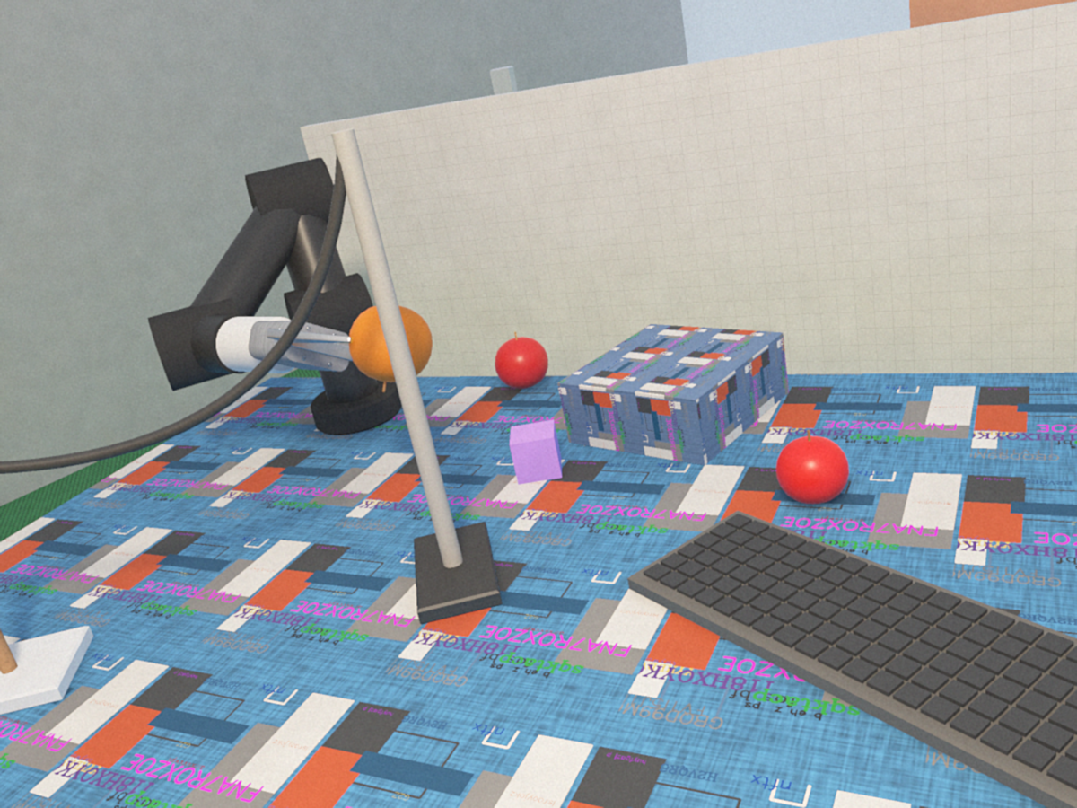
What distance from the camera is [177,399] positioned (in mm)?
3634

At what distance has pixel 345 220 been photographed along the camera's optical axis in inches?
63.53

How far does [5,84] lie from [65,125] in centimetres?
20.8

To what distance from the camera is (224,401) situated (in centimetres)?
76.7

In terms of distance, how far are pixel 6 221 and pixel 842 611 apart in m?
3.197

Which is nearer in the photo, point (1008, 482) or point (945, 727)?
point (945, 727)

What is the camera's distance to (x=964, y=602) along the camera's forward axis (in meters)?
0.668

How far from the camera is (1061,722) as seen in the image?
555 mm

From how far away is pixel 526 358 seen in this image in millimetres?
1216

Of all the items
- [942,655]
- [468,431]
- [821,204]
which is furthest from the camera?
[821,204]

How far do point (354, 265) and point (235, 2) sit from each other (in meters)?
2.476

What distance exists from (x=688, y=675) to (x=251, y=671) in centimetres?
35.3

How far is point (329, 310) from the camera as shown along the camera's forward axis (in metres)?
1.174

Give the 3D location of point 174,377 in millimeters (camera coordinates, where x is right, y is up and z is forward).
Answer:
(-405, 29, 1082)

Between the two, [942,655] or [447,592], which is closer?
[942,655]

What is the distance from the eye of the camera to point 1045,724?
556mm

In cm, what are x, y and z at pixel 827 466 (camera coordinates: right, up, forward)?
(24.5, -5.3, 82.6)
